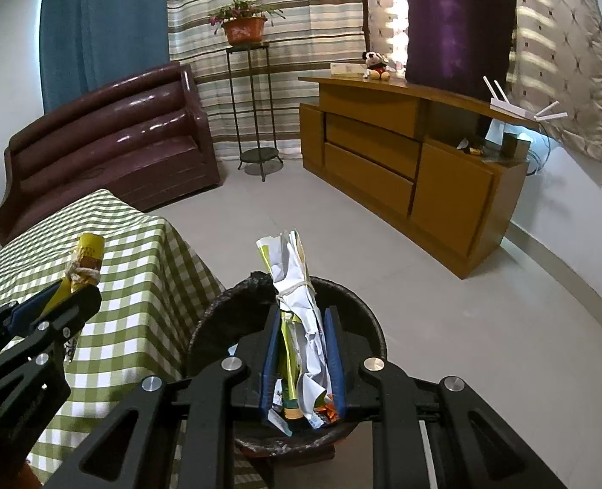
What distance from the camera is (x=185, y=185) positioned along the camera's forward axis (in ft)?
5.151

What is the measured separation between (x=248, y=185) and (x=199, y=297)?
1.384 metres

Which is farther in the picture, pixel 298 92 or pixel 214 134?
pixel 214 134

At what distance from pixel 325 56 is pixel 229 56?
0.688m

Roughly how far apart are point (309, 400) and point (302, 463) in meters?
0.612

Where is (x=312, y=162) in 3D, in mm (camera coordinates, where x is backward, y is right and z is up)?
(-1665, 71, 541)

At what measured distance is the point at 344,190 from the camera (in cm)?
148.7

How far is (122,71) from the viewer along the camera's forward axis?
54.26 inches

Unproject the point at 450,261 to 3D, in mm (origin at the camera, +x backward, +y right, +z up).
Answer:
(-951, 614, -68)

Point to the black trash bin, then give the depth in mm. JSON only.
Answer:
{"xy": [364, 306], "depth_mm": 285}

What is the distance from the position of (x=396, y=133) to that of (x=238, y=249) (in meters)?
0.853

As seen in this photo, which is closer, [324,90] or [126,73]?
[324,90]

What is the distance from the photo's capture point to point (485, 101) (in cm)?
84.8

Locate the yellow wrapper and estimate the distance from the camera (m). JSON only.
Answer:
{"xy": [85, 259], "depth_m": 0.121}

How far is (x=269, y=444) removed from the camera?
0.176 m

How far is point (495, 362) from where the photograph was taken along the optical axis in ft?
2.051

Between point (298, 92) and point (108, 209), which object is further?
point (298, 92)

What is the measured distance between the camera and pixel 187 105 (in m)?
1.603

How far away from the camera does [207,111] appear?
73.31 inches
